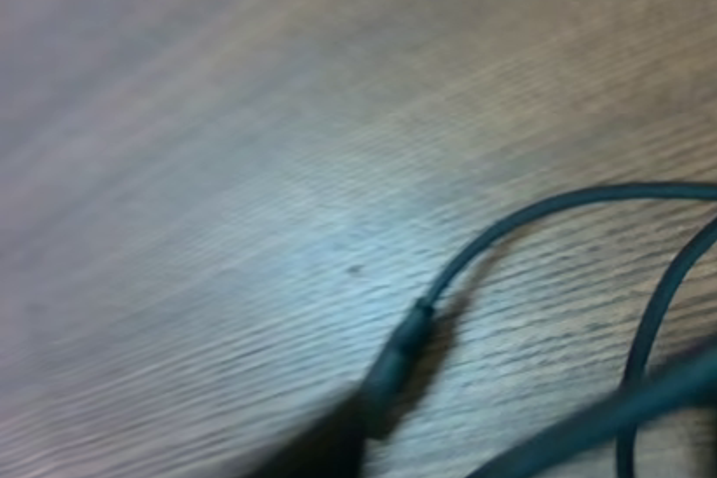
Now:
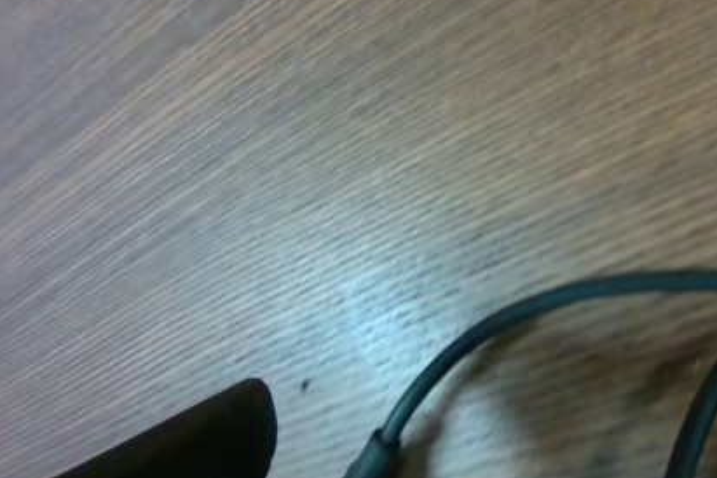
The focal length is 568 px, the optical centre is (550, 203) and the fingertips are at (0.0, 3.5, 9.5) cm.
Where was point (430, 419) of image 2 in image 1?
[458, 297]
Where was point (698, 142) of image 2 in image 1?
[686, 85]
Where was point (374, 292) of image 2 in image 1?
[417, 196]
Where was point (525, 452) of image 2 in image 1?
[535, 321]
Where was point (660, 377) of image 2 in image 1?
[644, 264]
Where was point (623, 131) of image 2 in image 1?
[629, 75]
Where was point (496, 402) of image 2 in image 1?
[513, 283]
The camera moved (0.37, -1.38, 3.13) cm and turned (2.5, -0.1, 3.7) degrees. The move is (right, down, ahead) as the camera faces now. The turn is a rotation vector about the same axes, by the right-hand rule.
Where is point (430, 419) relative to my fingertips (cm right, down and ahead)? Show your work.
Same point in image 1: (458, 297)
Lens distortion: small
Without the rotation = (458, 297) rotated by (-2.5, 0.1, -3.7) degrees = (465, 328)
Parallax in y = 328 - 419 = -91 px
Pixels from centre = 328 - 203 = 125 px
Depth = (focal length · move down - pixels from centre · move ahead) / parallax = (568 · (-1.38) - 125 · 3.13) / (-91) = (-783.84 - 391.25) / (-91) = -1175.09 / (-91) = 12.9 cm
Right of the camera = (x - centre x) · depth / focal length = (430 - 550) · 12.9 / 568 = -2.7 cm
Down from the camera = (y - centre y) · depth / focal length = (419 - 203) · 12.9 / 568 = 4.9 cm
From the fingertips = (right, down, depth) - fingertips = (-2.7, 4.9, 12.9) - (0.0, 3.5, 9.5) = (-2.7, 1.4, 3.4) cm
Between the fingers? no
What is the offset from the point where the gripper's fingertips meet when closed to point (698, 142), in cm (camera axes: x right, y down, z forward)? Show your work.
Same point in image 1: (686, 85)
Lens distortion: small
Without the rotation = (686, 85) rotated by (-2.5, 0.1, -3.7) degrees = (679, 102)
Parallax in y = 102 - 142 = -40 px
Pixels from centre = 102 - 203 = -101 px
Depth = (focal length · move down - pixels from centre · move ahead) / parallax = (568 · (-1.38) - (-101) · 3.13) / (-40) = (-783.84 - (-316.13)) / (-40) = -467.71 / (-40) = 11.7 cm
Right of the camera = (x - centre x) · depth / focal length = (698 - 550) · 11.7 / 568 = 3.0 cm
Down from the camera = (y - centre y) · depth / focal length = (142 - 203) · 11.7 / 568 = -1.3 cm
From the fingertips = (right, down, depth) - fingertips = (3.0, -1.3, 11.7) - (0.0, 3.5, 9.5) = (3.0, -4.8, 2.2) cm
Between the fingers? no
